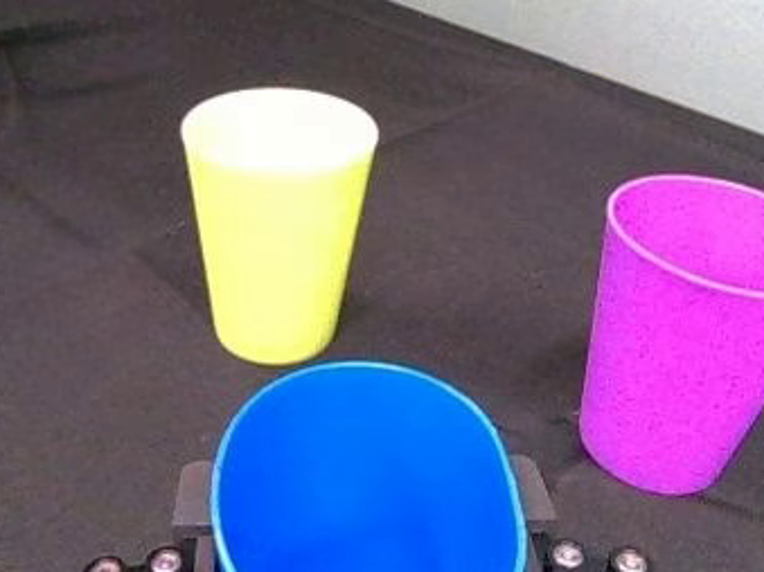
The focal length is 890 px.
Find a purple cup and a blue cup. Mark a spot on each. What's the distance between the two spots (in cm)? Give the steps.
Purple cup: pixel (670, 300), depth ≈ 22.8 cm
Blue cup: pixel (370, 541), depth ≈ 19.0 cm
Difference across the image ≈ 9.4 cm
Depth difference = 22.8 - 19.0 = 3.8 cm
Distance = √(difference across the image² + depth difference²) = √(9.4² + 3.8²) = 10.1 cm
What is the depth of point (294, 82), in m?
0.531
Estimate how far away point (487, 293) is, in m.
0.353
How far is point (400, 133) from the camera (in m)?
0.475
